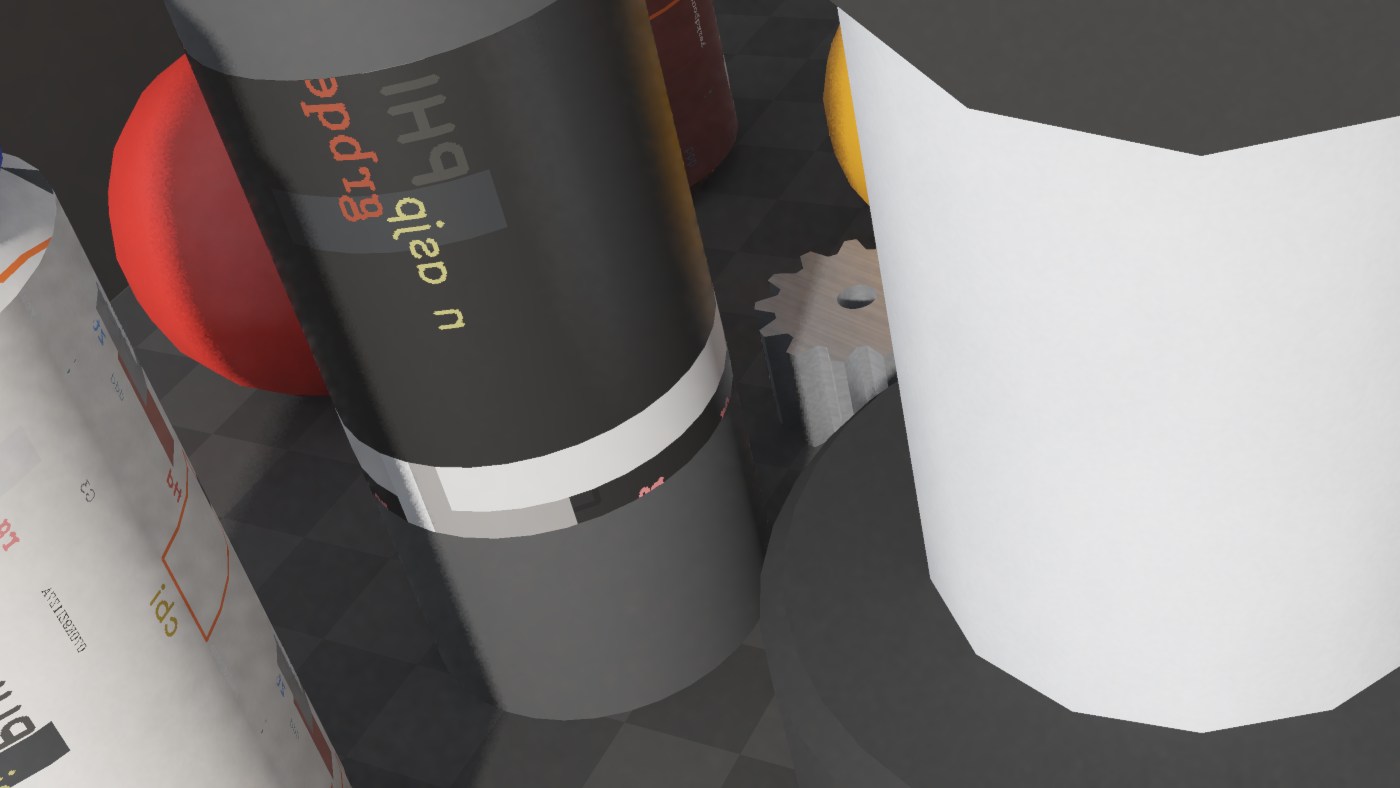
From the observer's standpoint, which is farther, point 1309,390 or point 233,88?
point 233,88

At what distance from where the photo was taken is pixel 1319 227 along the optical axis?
15.9 centimetres

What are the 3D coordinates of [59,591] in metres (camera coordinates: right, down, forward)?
(-0.065, 0.020, 0.172)

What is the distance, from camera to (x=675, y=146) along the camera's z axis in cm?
23.9

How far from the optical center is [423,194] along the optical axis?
0.211 metres

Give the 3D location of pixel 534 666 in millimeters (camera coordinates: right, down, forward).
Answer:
(-26, 42, 264)

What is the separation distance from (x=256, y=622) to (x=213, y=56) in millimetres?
69

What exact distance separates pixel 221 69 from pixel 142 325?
0.198m

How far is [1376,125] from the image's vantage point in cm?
15.4

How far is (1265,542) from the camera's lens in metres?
0.183

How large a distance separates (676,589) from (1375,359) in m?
0.119

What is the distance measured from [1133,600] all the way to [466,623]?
11.1 centimetres

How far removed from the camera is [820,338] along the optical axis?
0.301 m

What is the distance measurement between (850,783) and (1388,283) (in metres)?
0.088

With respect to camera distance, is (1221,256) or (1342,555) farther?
(1342,555)

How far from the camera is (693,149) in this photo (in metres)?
0.377

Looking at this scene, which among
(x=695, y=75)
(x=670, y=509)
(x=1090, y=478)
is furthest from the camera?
(x=695, y=75)

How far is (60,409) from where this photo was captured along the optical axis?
6.68 inches

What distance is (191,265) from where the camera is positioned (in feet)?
1.021

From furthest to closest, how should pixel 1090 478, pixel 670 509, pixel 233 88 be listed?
pixel 670 509 → pixel 233 88 → pixel 1090 478

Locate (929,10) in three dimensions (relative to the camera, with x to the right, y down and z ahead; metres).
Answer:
(0.017, -0.029, 0.128)

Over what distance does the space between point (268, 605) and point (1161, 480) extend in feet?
0.596
